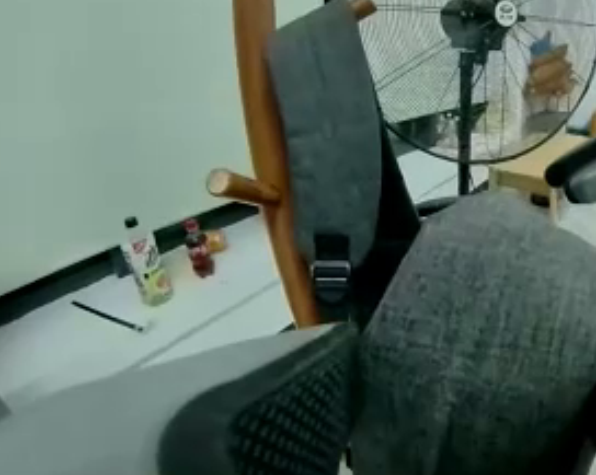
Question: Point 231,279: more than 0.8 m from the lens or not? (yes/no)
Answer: Yes

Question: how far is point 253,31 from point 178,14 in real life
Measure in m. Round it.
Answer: Around 0.87 m, point to point.

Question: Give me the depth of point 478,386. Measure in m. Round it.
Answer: It's about 0.08 m away.

